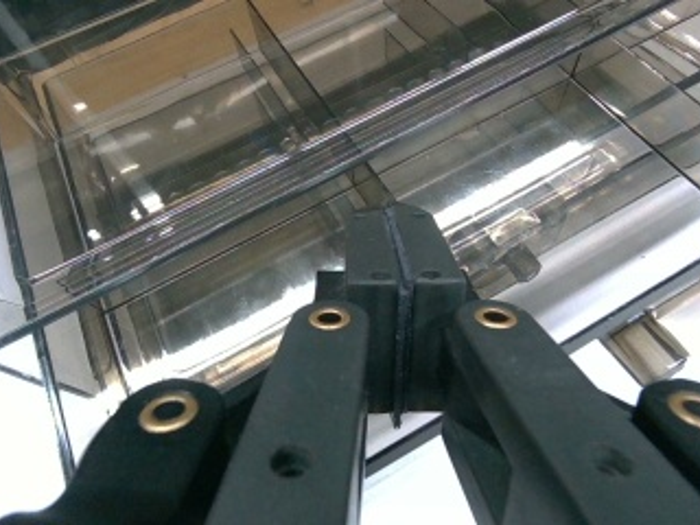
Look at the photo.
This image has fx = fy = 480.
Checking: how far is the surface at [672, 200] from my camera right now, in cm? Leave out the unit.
19.6
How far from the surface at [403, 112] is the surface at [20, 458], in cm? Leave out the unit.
18.8
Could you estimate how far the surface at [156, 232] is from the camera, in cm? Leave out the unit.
9.2
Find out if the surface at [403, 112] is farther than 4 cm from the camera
Yes
